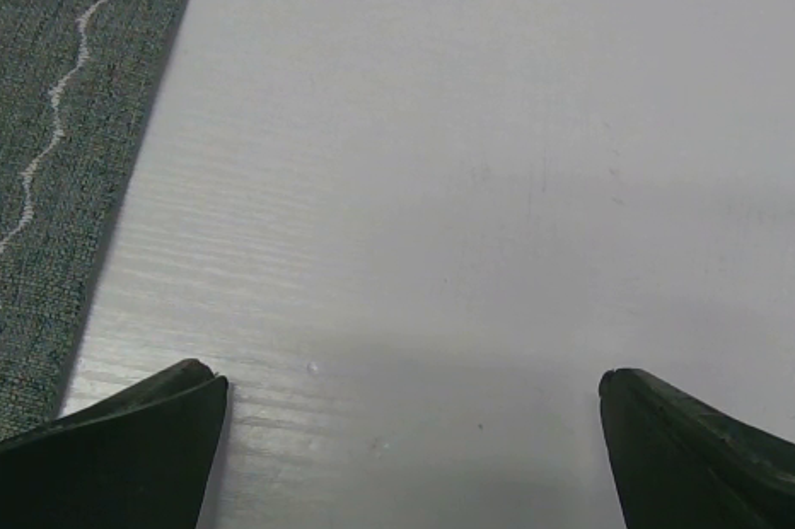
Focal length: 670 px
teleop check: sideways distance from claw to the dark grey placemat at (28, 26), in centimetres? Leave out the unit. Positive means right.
-10

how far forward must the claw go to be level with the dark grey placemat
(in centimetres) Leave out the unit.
8

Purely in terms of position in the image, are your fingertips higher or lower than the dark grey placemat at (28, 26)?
lower

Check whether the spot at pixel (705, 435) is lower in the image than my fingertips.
yes

